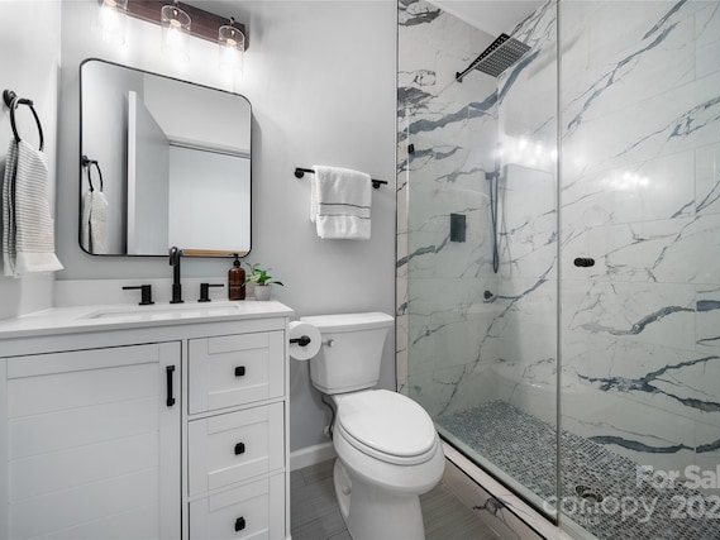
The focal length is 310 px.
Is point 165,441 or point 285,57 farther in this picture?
point 285,57

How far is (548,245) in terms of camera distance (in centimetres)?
171

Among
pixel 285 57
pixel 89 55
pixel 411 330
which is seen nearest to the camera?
pixel 89 55

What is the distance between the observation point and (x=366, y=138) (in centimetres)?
178

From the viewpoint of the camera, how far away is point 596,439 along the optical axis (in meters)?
1.62

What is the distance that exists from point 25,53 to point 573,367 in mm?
2658

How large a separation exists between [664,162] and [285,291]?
1893 mm

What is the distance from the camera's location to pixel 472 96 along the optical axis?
2.01 metres

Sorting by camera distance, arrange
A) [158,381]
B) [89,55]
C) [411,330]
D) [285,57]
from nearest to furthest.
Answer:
1. [158,381]
2. [89,55]
3. [285,57]
4. [411,330]

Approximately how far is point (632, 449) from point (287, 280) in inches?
74.5

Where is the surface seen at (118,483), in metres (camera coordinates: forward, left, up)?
(0.87, 0.67, -0.59)

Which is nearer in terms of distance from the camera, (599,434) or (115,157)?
(115,157)

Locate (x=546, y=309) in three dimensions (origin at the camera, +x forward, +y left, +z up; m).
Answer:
(1.67, -1.00, -0.21)

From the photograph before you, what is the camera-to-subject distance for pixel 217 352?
987 millimetres

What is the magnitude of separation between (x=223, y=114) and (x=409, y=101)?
1102 millimetres

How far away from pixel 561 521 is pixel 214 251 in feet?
5.73

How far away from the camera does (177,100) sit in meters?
1.35

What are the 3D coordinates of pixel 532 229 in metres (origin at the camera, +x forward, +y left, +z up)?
(1.73, -0.96, 0.23)

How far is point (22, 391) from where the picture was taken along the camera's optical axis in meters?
0.77

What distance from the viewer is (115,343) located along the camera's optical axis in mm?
860

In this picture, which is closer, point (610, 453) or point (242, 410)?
point (242, 410)

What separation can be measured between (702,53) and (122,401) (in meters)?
2.52

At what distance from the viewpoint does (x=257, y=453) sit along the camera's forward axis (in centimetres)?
105
